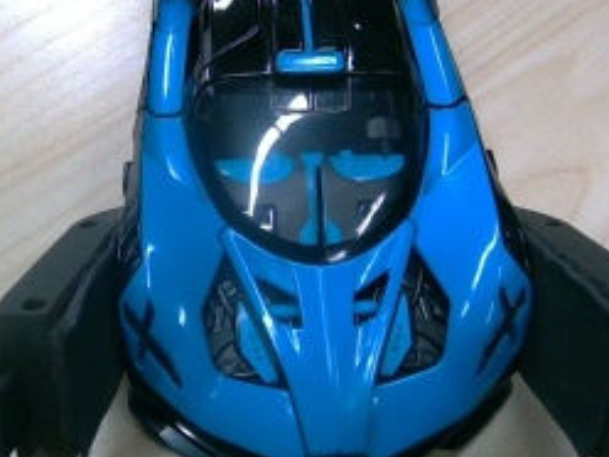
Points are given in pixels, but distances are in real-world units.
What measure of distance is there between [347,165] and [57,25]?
10.6cm

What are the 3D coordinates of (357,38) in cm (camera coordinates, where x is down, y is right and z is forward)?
(-3.2, 0.9, 8.8)

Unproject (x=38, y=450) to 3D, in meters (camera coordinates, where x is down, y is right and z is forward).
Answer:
(0.028, -0.034, 0.066)

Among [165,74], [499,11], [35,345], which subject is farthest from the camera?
[499,11]

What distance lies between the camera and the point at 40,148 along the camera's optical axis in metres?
0.122

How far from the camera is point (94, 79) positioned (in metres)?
0.133

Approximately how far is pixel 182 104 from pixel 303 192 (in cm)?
2.5

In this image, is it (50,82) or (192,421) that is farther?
(50,82)

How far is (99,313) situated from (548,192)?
0.334 feet

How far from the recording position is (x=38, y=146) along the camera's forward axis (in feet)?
0.402

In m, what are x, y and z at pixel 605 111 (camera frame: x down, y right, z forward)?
(-0.030, 0.076, 0.139)

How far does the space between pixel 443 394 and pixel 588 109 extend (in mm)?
98

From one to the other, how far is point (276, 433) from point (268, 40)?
60mm

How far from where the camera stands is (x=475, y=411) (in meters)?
0.079

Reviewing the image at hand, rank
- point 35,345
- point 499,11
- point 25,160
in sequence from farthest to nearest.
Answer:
1. point 499,11
2. point 25,160
3. point 35,345

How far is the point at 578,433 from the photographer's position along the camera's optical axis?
0.075 meters

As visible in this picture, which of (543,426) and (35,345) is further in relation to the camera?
(543,426)

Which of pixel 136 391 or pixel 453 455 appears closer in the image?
pixel 136 391

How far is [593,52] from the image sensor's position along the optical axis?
5.87 inches

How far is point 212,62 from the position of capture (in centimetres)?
8.6

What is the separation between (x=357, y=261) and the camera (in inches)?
3.08

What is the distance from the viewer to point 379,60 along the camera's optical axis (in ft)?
0.289

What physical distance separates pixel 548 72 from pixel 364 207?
0.092m
